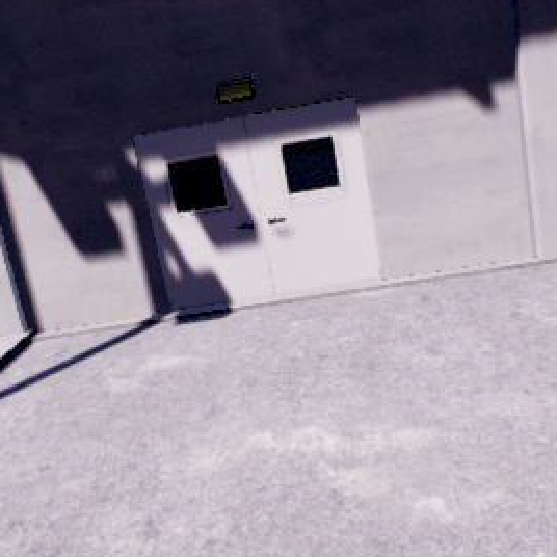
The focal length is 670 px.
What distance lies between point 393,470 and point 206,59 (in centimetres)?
579

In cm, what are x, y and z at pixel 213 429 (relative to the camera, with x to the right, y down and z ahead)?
(-58, 130, 588)

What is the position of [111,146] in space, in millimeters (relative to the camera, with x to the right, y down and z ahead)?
(-2251, -1788, 8769)

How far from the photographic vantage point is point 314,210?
29.4 ft

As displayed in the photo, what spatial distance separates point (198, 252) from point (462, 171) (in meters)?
3.70

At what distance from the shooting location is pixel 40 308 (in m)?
9.43

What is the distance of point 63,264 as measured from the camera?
9.24 meters

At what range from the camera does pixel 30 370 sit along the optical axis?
8.18 m

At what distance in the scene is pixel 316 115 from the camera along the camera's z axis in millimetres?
8628

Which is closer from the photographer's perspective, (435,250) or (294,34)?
(294,34)

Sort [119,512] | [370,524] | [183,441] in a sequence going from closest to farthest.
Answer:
[370,524], [119,512], [183,441]

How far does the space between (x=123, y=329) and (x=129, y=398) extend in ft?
8.07

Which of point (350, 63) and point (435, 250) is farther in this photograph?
point (435, 250)

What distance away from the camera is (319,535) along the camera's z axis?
168 inches

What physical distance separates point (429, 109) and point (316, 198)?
72.8 inches

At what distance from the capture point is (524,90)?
8.18 meters

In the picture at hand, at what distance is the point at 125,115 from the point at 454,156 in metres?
4.35

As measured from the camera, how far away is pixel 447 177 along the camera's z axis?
28.6 feet

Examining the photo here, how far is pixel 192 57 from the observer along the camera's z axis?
331 inches

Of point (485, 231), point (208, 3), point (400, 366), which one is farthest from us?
point (485, 231)

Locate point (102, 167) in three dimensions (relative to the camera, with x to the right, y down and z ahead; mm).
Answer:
(-2379, -1520, 8846)

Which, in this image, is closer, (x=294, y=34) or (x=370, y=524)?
(x=370, y=524)

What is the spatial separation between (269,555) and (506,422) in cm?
213
